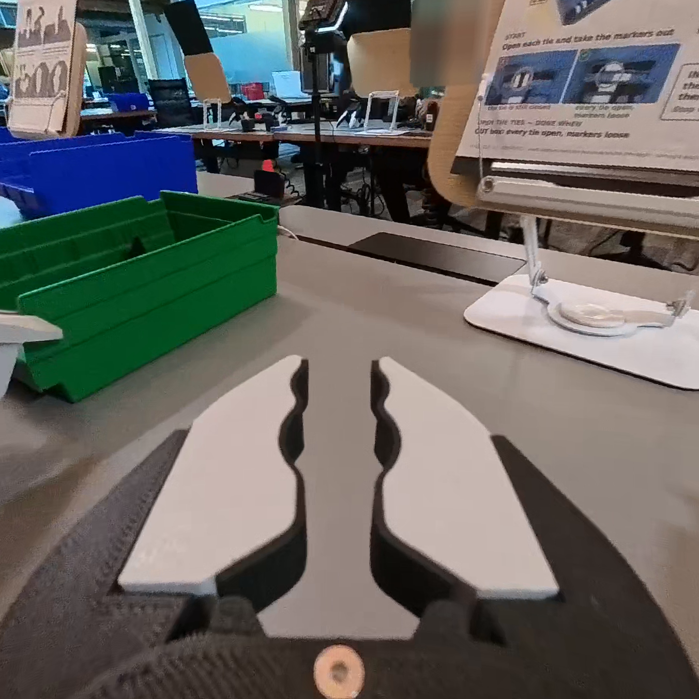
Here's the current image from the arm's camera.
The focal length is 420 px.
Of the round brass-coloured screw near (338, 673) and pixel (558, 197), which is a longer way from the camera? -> Of the pair the round brass-coloured screw near (338, 673) and pixel (558, 197), the one farther out is pixel (558, 197).
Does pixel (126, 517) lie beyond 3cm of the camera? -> Yep.
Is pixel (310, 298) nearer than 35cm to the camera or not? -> Nope.
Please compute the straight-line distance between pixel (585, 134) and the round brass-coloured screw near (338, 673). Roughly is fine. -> The segment joining pixel (585, 134) and the round brass-coloured screw near (338, 673) has a length of 39cm.
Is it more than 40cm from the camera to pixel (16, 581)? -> Nope.
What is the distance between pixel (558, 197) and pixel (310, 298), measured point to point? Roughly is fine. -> The Euclidean distance from pixel (558, 197) to pixel (310, 298) measures 28cm.
